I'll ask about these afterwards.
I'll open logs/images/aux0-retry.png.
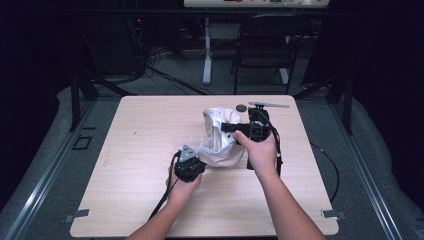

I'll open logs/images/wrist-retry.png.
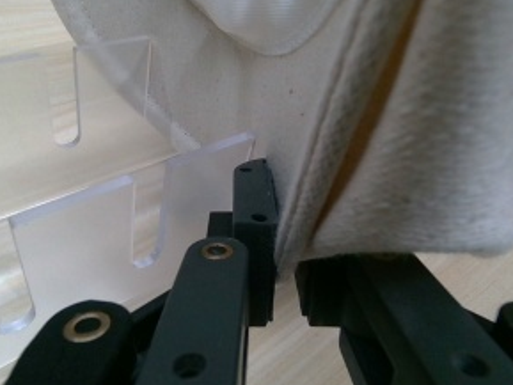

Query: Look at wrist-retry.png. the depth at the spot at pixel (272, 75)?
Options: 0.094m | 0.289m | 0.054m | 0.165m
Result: 0.094m
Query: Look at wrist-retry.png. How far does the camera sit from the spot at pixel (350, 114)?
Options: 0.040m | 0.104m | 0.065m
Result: 0.065m
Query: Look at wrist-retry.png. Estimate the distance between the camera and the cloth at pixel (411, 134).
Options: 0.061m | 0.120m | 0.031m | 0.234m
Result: 0.061m
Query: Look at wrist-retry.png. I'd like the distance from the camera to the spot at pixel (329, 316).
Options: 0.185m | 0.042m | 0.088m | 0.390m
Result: 0.088m
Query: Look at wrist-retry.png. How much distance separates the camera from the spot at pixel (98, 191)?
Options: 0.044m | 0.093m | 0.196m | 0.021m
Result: 0.093m
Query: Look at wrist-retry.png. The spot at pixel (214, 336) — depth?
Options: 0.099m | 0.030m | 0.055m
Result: 0.055m
